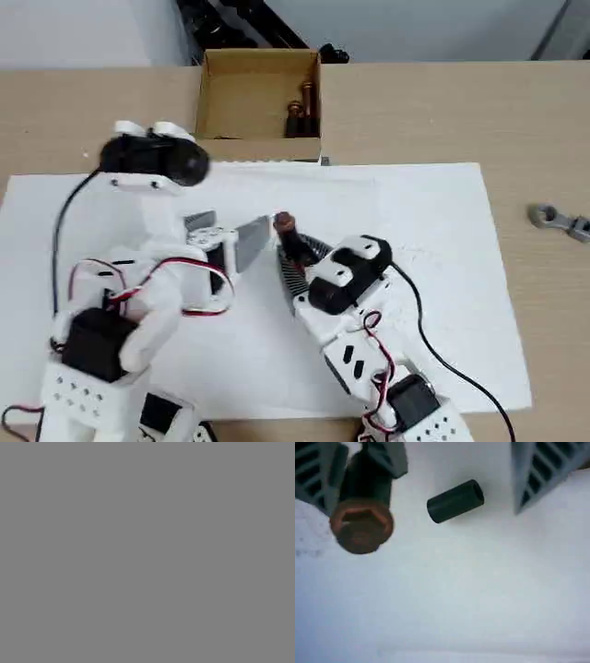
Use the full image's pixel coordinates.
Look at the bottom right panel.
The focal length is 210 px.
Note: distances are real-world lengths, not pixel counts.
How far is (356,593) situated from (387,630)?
6.0 cm

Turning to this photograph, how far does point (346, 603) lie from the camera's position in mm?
262

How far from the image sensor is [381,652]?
0.250 meters

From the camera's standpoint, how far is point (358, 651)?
0.812 ft

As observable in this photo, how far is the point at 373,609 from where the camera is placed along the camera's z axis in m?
0.260

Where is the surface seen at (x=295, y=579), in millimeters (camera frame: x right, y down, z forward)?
(-186, 34, 264)

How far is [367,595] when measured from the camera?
261 millimetres

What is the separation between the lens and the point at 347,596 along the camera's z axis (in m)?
0.263

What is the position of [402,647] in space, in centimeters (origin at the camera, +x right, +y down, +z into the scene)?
(-4.8, 11.4, 25.2)

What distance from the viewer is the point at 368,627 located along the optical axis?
0.257 m

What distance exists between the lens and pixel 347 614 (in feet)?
0.849
